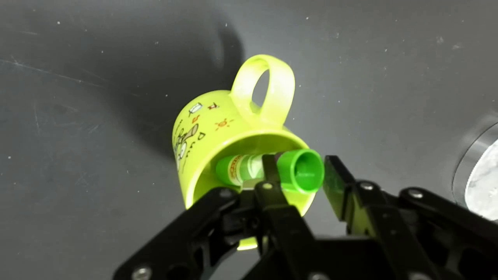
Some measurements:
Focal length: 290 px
the spot at column 327, row 34 to the spot at column 84, row 12 depth separation:
64 millimeters.
the handle at column 282, row 85 depth from viewpoint:
171 millimeters.
the glue stick at column 288, row 169 depth estimate:
149 millimeters.
